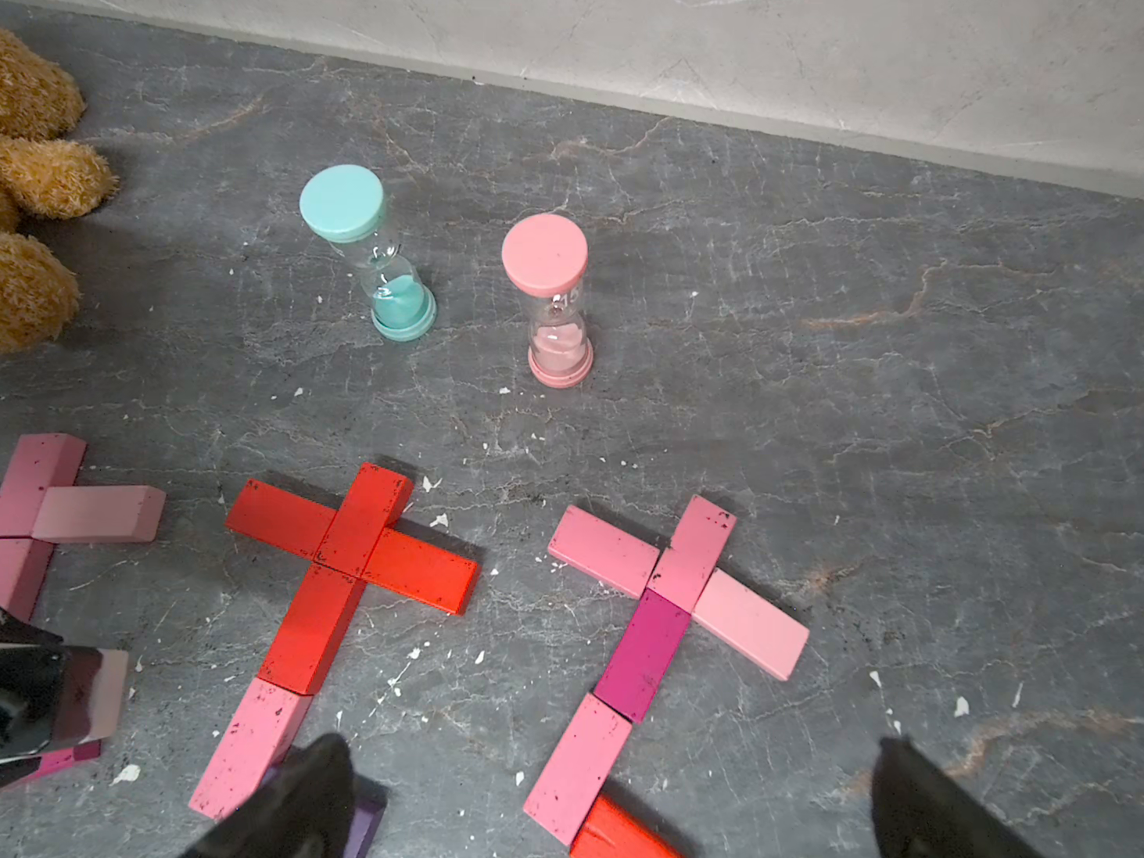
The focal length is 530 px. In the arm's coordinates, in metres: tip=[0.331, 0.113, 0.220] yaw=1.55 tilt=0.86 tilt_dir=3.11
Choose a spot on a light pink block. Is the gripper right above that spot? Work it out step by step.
Light pink block: pixel (81, 514)
Going straight down, the gripper lands at: (615, 719)
Gap right in the image ~ -0.312 m
Gap up in the image ~ 0.099 m
Image right, in the arm's axes = (cos(yaw), sin(yaw)) = (cos(1.55), sin(1.55)) = (0.021, 1.000)
Image up, in the arm's axes = (-sin(yaw), cos(yaw)) = (-1.000, 0.021)
Move = gap right * image right + gap up * image up = -0.312 * (0.021, 1.000) + 0.099 * (-1.000, 0.021) = (-0.106, -0.310) m
Target = tip + move = (0.331, 0.113) + (-0.106, -0.310) = (0.225, -0.197) m
Distance to move = sqrt((-0.106)**2 + (-0.310)**2) = 0.328 m
Lined up (within 0.02 m)? 0.328 >= 0.02, so no
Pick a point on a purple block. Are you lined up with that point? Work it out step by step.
Purple block: pixel (660, 622)
Going straight down, the gripper lands at: (615, 719)
Gap right in the image ~ 0.024 m
Gap up in the image ~ 0.046 m
Image right, in the arm's axes = (cos(yaw), sin(yaw)) = (cos(1.55), sin(1.55)) = (0.021, 1.000)
Image up, in the arm's axes = (-sin(yaw), cos(yaw)) = (-1.000, 0.021)
Move = gap right * image right + gap up * image up = 0.024 * (0.021, 1.000) + 0.046 * (-1.000, 0.021) = (-0.045, 0.025) m
Target = tip + move = (0.331, 0.113) + (-0.045, 0.025) = (0.286, 0.138) m
Distance to move = sqrt((-0.045)**2 + 0.025**2) = 0.051 m
Lined up (within 0.02 m)? 0.051 >= 0.02, so no
